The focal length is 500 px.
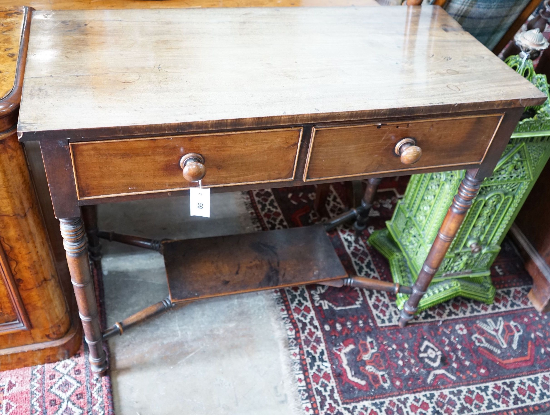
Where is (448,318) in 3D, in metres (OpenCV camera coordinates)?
(0.64, 0.41, 1.84)

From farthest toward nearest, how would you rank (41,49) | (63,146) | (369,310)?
(369,310), (41,49), (63,146)

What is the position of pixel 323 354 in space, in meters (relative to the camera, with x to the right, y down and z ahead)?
(0.16, 0.49, 1.66)

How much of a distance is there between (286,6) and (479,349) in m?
1.31

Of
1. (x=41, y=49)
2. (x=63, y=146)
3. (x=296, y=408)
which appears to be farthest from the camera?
(x=296, y=408)

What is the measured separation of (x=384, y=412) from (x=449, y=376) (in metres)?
0.28

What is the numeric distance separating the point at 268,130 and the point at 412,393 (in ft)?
3.37

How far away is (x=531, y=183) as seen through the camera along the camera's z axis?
1.65 meters

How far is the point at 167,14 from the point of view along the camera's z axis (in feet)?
4.35

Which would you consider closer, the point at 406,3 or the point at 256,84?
the point at 256,84

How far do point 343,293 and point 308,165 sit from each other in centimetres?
84

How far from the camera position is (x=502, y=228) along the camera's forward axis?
176 centimetres

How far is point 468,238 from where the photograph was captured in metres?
1.74

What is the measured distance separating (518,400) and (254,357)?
86 centimetres

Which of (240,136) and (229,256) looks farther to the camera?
(229,256)

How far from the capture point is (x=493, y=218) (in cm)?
170

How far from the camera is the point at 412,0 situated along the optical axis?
4.92ft

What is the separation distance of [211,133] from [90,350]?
809mm

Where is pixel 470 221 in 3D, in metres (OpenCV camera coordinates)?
(0.66, 0.05, 1.68)

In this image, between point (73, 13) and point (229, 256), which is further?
point (229, 256)

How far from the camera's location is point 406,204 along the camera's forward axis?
1903mm

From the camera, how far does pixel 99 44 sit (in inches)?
46.1

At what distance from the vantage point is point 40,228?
1.29 meters
